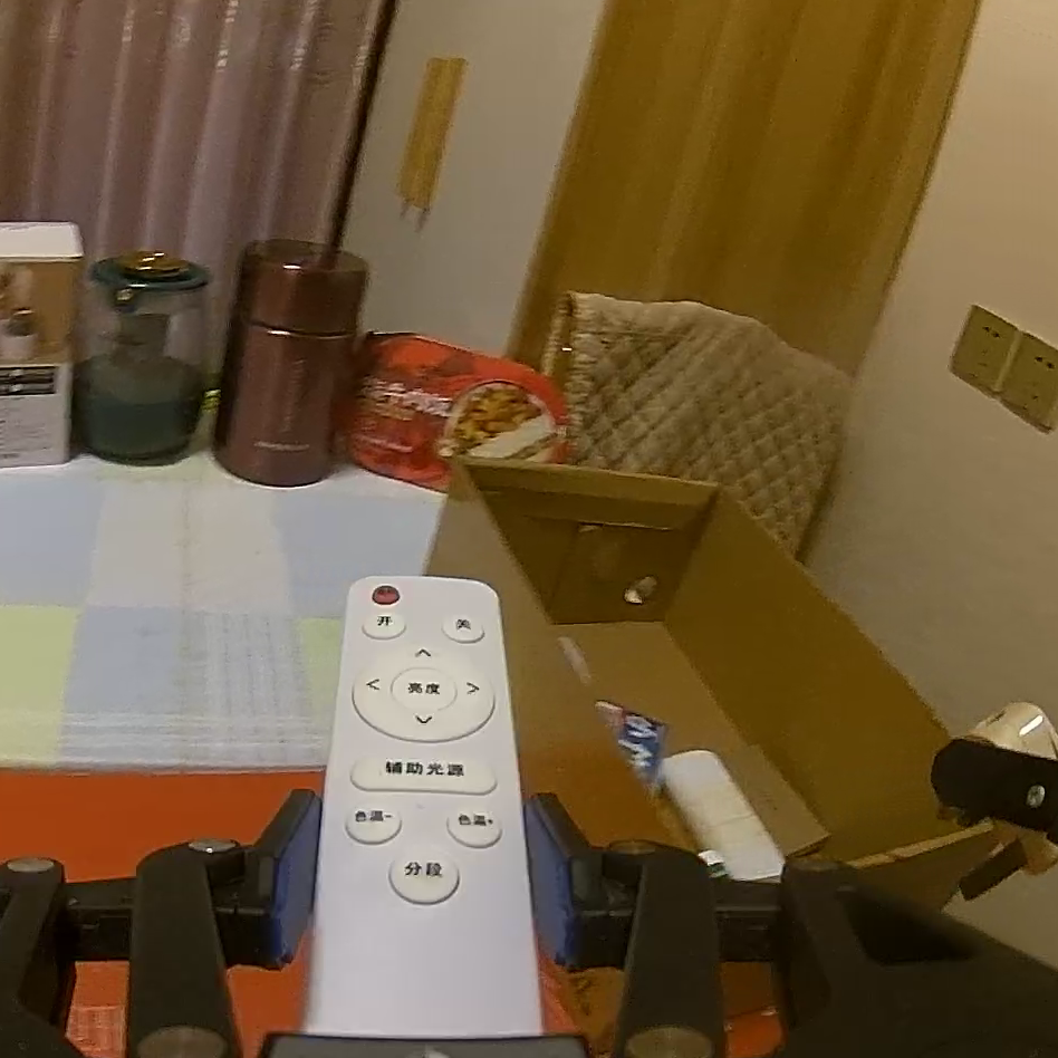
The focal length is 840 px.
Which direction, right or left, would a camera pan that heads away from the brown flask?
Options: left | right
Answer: right
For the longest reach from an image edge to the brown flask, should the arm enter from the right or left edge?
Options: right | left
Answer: right
